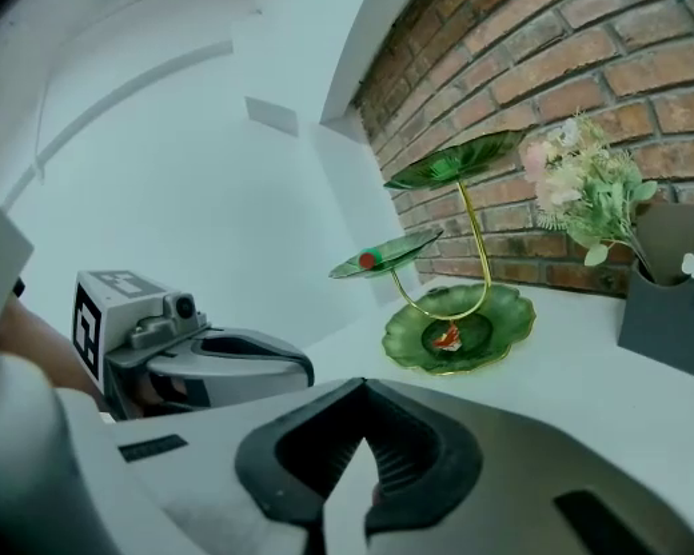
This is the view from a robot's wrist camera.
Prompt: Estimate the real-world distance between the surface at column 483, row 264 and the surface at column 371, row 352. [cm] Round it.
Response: The distance from the surface at column 483, row 264 to the surface at column 371, row 352 is 27 centimeters.

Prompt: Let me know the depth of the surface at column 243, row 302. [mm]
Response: The surface at column 243, row 302 appears at a camera distance of 729 millimeters.

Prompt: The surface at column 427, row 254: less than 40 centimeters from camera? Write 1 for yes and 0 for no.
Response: 0

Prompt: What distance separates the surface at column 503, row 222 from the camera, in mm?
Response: The distance from the camera to the surface at column 503, row 222 is 346 millimeters.

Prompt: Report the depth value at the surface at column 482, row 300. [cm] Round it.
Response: From the lens, the surface at column 482, row 300 is about 24 centimeters away.

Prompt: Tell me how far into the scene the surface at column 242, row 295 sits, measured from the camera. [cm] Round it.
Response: From the lens, the surface at column 242, row 295 is about 73 centimeters away.

